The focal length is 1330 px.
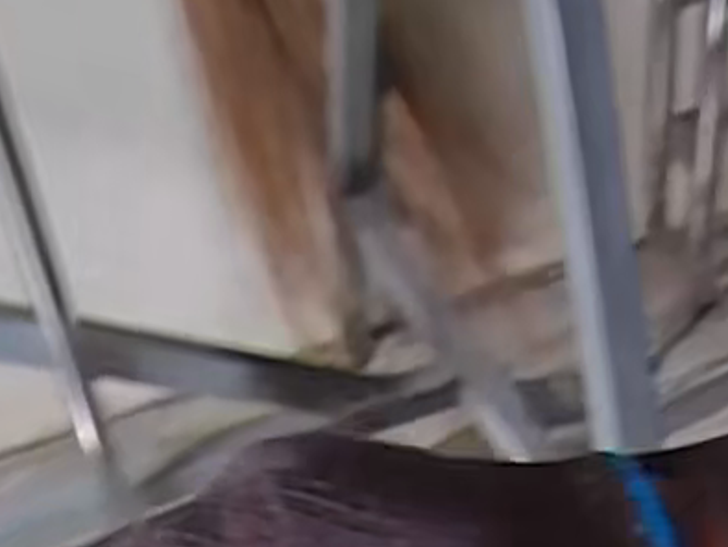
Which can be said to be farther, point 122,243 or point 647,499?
point 122,243

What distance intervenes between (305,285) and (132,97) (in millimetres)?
244

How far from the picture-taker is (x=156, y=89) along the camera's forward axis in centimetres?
105.5

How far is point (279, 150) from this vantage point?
1.10 metres

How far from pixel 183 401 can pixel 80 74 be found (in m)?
0.36

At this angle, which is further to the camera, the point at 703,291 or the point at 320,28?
the point at 703,291

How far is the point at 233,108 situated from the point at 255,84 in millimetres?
31

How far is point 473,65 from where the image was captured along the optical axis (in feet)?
4.00

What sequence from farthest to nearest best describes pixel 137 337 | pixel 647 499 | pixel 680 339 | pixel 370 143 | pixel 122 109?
pixel 680 339 > pixel 122 109 > pixel 370 143 > pixel 137 337 > pixel 647 499

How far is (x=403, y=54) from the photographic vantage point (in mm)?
1185

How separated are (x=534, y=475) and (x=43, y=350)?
1.569ft

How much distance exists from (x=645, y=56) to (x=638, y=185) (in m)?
0.24

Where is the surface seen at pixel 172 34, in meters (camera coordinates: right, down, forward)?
(-0.146, -0.182, 1.027)

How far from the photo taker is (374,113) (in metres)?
0.93

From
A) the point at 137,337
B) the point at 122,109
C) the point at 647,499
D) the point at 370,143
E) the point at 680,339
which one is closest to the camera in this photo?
the point at 647,499

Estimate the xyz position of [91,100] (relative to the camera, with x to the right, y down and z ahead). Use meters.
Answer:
(-0.213, -0.134, 1.048)

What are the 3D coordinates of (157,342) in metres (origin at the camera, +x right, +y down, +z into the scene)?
(-0.119, 0.040, 0.763)

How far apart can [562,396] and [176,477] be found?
0.42m

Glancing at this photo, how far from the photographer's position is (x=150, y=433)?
780 millimetres

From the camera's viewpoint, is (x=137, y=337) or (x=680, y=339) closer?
(x=137, y=337)

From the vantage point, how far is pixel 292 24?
1.01 meters

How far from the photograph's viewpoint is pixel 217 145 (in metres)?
1.10

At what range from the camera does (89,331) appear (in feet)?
2.45
